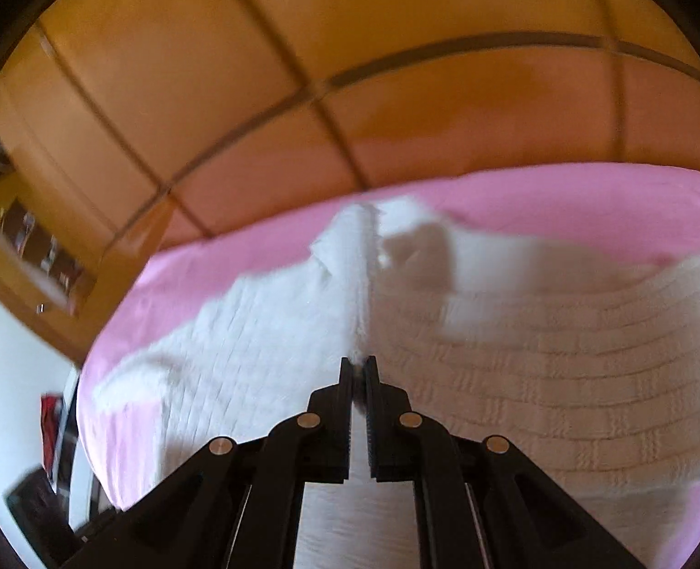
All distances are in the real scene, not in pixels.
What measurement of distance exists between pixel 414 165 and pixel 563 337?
0.265m

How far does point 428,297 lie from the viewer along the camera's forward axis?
0.600 ft

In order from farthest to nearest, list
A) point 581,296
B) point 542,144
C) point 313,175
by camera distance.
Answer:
point 313,175, point 542,144, point 581,296

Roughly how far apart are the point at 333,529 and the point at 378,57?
39.3 centimetres

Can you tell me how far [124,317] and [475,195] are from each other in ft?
2.326

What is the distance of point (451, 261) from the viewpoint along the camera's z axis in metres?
0.191

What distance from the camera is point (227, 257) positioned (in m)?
0.393

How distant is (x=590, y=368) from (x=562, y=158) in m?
0.267

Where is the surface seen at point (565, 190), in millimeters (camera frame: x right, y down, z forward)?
(199, -90, 193)

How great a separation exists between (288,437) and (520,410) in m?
0.117

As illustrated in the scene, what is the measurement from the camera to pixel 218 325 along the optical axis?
250 mm

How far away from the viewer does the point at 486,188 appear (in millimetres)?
242

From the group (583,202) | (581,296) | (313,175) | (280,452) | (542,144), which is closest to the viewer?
(280,452)

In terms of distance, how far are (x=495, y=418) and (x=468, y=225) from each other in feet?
0.520

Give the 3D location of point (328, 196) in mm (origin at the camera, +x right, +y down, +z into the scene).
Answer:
(-30, -125, 386)

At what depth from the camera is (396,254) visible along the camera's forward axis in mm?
207

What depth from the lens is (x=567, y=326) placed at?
0.419 ft

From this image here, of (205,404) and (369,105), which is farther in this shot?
(369,105)

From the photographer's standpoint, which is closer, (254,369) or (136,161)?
(254,369)

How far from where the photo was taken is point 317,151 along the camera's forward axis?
13.25 inches

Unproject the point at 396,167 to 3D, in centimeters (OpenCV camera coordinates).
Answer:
(5.7, -14.6, 32.8)

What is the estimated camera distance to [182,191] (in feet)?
1.422

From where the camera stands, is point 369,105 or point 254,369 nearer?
point 254,369
